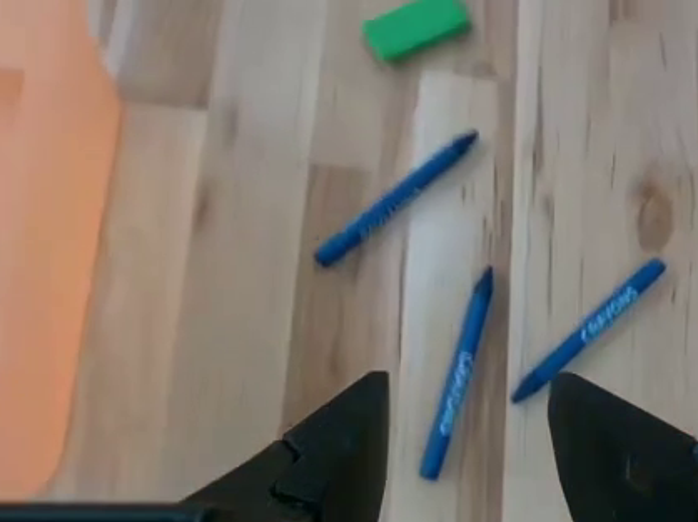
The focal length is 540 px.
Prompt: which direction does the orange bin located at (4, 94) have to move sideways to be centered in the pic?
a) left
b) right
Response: b

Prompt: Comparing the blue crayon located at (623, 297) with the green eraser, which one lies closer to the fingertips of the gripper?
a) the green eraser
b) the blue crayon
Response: b

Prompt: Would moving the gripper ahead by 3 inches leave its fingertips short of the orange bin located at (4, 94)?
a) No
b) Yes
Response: b

